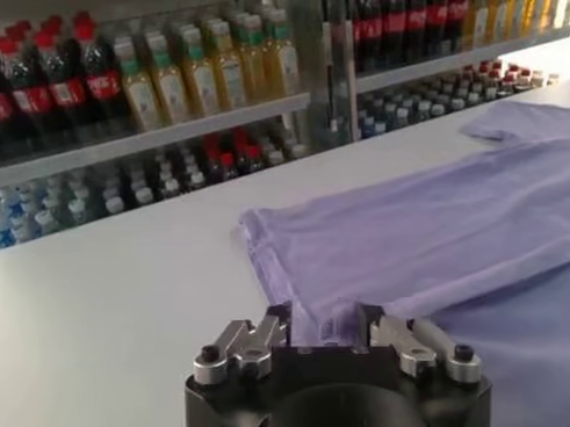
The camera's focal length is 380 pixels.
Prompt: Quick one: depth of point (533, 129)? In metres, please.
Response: 0.492 metres

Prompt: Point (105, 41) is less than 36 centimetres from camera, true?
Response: no

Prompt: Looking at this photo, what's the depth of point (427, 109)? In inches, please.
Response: 45.9 inches

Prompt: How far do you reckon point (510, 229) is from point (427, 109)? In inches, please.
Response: 36.6 inches

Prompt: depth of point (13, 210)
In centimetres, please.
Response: 101.9 centimetres

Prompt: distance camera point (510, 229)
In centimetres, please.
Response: 33.2 centimetres

